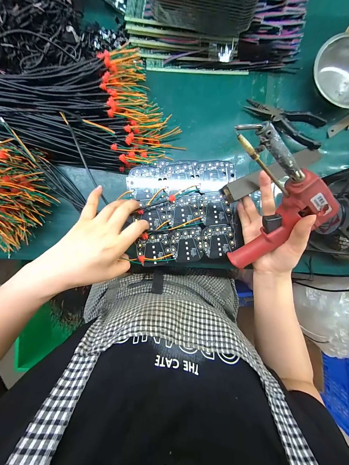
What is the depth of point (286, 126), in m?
0.307
